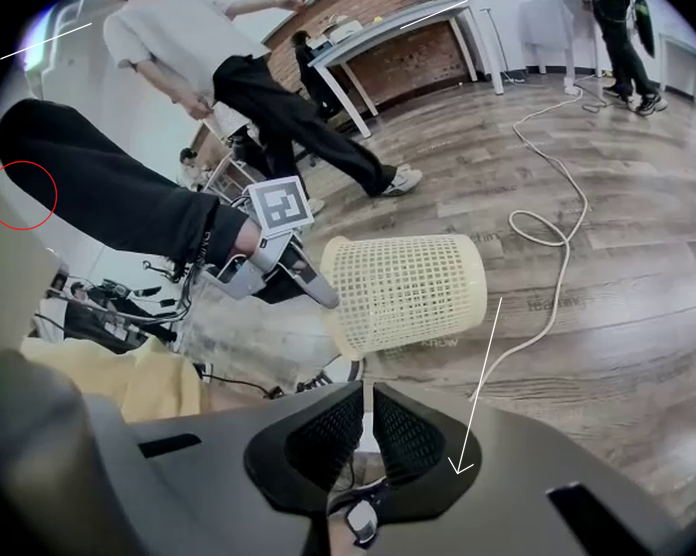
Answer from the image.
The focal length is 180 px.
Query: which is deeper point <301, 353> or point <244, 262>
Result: point <301, 353>
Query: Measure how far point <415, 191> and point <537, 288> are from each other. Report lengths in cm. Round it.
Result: 56
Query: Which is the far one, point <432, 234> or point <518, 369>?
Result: point <432, 234>
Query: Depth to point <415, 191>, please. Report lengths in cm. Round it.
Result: 68
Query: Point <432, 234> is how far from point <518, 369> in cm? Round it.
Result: 43
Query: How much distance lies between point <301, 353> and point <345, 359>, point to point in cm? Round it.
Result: 23
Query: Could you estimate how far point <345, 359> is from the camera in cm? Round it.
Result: 45
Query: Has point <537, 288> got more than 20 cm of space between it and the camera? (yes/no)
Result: yes
